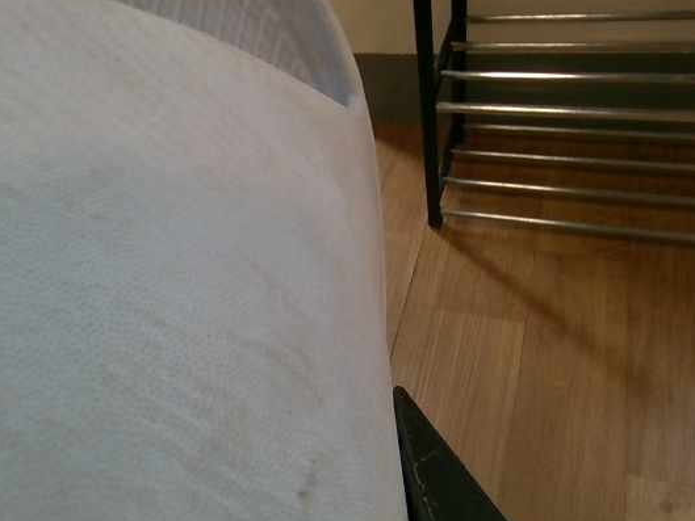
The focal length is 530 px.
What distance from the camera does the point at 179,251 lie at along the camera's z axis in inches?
2.39

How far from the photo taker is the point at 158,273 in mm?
59

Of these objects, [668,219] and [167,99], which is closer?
[167,99]

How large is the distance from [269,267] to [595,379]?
56.6 cm

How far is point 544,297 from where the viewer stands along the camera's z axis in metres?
0.614

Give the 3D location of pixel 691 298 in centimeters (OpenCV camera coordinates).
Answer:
(38.3, 4.3, 58.5)

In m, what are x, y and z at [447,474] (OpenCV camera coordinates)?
(0.013, 0.029, 0.069)

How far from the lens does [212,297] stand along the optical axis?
0.060 m

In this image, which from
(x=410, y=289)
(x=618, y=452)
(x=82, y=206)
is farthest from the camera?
(x=410, y=289)

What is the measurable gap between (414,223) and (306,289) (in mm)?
658

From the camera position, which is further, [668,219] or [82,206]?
[668,219]

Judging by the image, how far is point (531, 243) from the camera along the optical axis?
2.173 ft

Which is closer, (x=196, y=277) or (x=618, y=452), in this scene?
(x=196, y=277)

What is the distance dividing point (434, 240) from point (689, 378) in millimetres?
319

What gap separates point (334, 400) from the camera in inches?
2.61

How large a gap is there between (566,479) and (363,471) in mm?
508

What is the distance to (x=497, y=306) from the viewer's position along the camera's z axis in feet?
2.022

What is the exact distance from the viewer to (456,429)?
0.537 meters

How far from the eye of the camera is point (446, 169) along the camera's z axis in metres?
0.748

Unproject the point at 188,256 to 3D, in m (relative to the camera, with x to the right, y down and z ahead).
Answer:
(-0.019, 0.000, 0.061)

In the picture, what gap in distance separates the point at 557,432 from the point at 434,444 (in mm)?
510

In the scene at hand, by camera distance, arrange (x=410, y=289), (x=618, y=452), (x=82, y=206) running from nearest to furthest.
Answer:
1. (x=82, y=206)
2. (x=618, y=452)
3. (x=410, y=289)

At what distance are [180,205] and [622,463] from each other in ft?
1.818
